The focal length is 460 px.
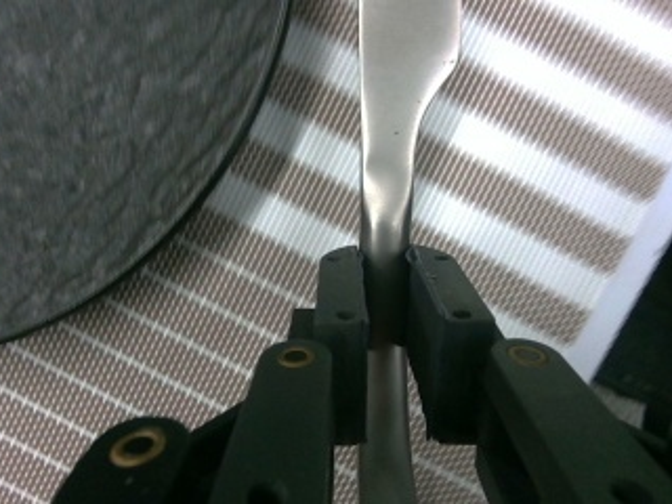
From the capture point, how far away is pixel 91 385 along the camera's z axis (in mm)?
143

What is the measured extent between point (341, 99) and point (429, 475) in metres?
0.117

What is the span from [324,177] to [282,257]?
0.027 m

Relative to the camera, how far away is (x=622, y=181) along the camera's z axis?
5.05 inches

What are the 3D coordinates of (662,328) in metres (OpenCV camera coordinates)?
(0.108, 0.025, 0.147)

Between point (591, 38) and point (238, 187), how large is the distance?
0.109m

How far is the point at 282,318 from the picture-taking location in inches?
5.46

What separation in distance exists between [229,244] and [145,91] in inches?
1.90

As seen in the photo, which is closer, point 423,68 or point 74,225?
point 423,68

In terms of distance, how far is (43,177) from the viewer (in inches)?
5.10

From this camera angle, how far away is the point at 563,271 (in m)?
0.131

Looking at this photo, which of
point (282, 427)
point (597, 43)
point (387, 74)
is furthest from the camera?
point (597, 43)

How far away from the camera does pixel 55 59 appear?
0.424ft

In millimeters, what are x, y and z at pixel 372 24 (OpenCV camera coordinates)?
(8, -52, 103)

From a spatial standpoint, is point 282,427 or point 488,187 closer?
point 282,427

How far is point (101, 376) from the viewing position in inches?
5.61

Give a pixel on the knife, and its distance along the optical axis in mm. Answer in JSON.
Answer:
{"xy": [395, 148], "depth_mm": 98}

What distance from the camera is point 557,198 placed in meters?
0.130
